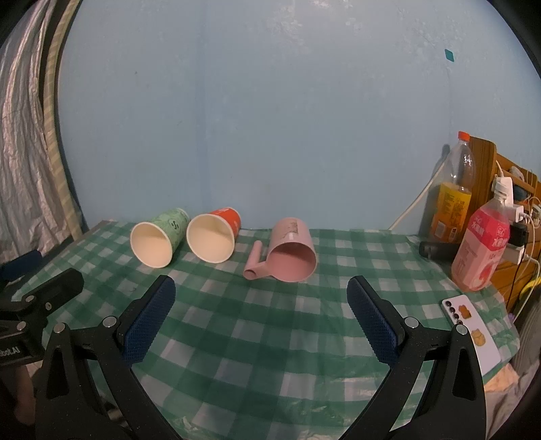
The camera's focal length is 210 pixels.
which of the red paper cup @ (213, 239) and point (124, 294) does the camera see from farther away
The red paper cup @ (213, 239).
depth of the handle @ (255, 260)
0.330 m.
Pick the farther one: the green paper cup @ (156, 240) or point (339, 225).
Point (339, 225).
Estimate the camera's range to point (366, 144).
0.358 m.
